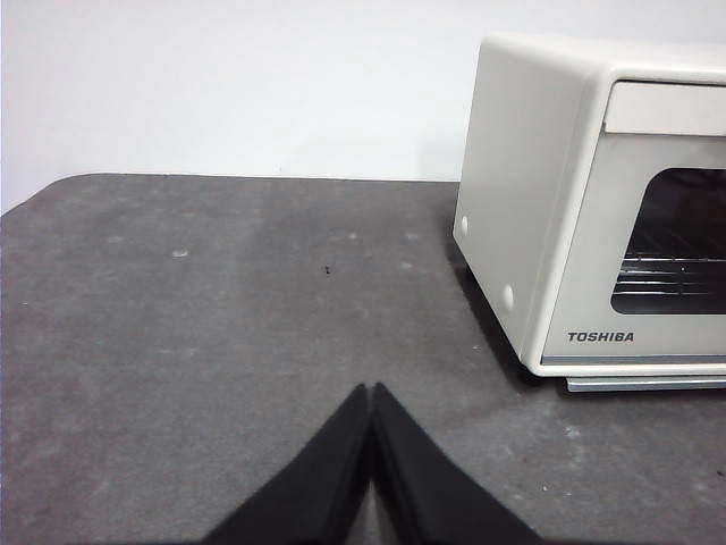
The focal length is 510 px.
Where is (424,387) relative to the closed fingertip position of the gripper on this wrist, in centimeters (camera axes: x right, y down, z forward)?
(3.5, 4.7, 22.2)

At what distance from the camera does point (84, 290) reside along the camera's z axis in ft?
1.415

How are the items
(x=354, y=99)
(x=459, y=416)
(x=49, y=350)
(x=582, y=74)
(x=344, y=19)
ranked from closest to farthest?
(x=582, y=74)
(x=459, y=416)
(x=49, y=350)
(x=344, y=19)
(x=354, y=99)

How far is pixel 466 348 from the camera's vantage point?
0.388 meters

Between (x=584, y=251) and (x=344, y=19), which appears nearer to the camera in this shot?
(x=584, y=251)

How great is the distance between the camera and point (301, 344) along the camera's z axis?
0.379 meters

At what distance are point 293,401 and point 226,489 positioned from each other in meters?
0.072

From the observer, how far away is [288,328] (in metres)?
0.396

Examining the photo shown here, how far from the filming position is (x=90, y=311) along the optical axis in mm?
403

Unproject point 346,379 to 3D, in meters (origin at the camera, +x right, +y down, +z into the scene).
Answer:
(-0.017, 0.072, 0.347)

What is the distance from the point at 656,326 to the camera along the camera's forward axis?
31.4 centimetres

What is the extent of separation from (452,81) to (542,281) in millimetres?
458

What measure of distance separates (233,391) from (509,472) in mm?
174

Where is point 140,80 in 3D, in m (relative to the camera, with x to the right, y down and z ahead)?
(-0.292, -0.244, 0.653)

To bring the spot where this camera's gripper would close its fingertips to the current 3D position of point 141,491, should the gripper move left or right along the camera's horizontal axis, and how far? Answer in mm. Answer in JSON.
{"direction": "left", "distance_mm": 117}

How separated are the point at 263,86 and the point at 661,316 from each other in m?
0.544

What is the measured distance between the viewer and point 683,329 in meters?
0.316

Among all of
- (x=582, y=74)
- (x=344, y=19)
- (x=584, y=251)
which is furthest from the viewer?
(x=344, y=19)

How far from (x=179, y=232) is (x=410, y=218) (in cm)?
26.0

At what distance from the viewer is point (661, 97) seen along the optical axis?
0.243 meters

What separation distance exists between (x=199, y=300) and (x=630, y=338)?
320 millimetres

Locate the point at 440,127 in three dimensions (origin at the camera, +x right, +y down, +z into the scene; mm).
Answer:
(94, -199, 706)

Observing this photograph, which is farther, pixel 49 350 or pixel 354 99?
pixel 354 99

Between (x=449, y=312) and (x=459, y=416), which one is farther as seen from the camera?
(x=449, y=312)

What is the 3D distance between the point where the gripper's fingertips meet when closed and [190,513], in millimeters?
179

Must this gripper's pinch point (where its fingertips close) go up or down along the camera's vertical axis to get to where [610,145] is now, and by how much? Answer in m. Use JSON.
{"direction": "up", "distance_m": 0.092}

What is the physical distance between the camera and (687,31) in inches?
26.23
